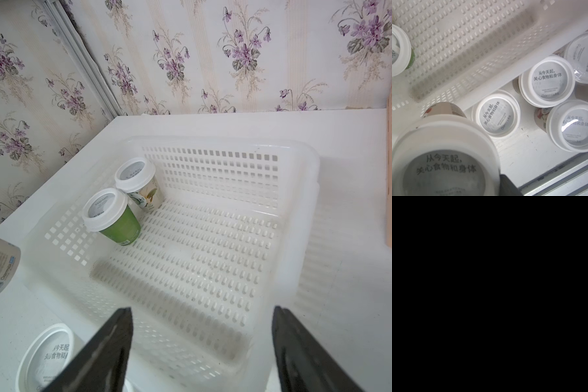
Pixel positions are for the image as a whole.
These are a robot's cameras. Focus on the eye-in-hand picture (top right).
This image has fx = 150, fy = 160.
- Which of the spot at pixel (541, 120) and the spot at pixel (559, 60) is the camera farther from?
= spot at pixel (541, 120)
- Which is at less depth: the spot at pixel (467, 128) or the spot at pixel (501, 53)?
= spot at pixel (467, 128)
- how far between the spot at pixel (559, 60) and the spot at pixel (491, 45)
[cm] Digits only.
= 11.2
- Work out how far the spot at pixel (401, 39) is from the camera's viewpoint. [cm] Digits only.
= 18.9
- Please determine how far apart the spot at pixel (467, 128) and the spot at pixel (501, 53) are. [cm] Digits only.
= 23.5
